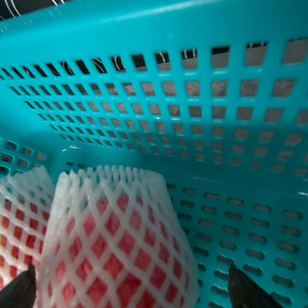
[request] What's the left-right and up-down distance between where the gripper is pointing and the upright netted apple at <116, 252>? Round it.
[reply] 1cm to the left, then 2cm up
